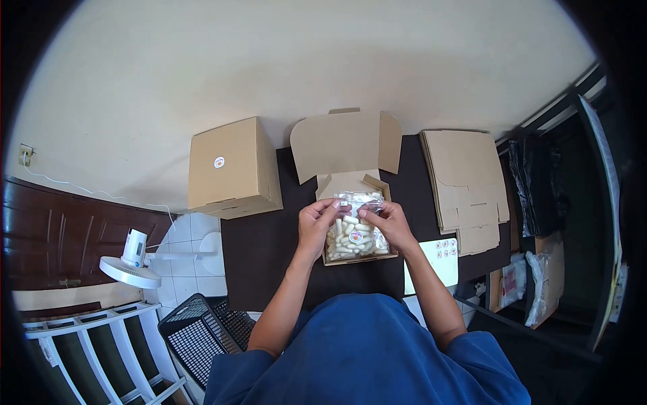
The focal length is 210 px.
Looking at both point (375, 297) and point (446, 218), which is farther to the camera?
point (446, 218)

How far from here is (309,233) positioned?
38.8cm

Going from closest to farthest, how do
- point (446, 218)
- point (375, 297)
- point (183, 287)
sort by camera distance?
point (375, 297)
point (446, 218)
point (183, 287)

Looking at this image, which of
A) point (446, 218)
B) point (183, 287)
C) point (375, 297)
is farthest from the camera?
point (183, 287)

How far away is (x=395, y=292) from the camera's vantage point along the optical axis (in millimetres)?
591

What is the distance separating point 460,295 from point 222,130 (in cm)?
160.0

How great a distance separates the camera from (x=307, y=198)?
0.636 meters

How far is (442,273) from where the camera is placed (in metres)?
0.581

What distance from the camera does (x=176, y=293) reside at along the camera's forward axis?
133.2 cm

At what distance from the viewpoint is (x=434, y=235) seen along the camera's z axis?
598mm

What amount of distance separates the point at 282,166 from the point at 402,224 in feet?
1.408

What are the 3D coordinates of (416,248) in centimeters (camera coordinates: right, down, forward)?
(19.2, 6.7, 37.4)

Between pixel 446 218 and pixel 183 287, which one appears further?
pixel 183 287

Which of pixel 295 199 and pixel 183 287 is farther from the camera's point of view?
pixel 183 287

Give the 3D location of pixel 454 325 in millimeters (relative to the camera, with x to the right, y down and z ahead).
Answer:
(265, 216, 299)

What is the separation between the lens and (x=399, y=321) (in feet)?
1.052

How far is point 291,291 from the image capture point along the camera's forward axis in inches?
15.02

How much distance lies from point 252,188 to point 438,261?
0.592 metres

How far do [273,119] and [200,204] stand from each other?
28.9cm

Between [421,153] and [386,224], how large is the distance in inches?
15.95

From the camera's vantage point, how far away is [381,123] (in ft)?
1.714

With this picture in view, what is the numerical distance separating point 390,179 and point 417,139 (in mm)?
189

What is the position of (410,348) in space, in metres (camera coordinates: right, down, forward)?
(0.134, 0.196, 0.235)
